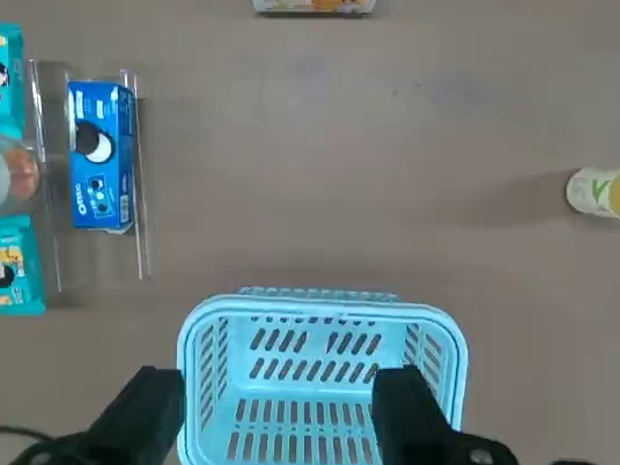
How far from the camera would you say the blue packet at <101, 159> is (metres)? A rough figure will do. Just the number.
0.55
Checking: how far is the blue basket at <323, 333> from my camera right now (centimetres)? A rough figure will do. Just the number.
67
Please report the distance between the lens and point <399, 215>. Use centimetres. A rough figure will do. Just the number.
65
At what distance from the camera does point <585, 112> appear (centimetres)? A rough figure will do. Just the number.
63
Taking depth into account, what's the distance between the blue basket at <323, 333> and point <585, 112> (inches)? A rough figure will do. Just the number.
19
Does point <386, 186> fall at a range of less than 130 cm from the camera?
yes
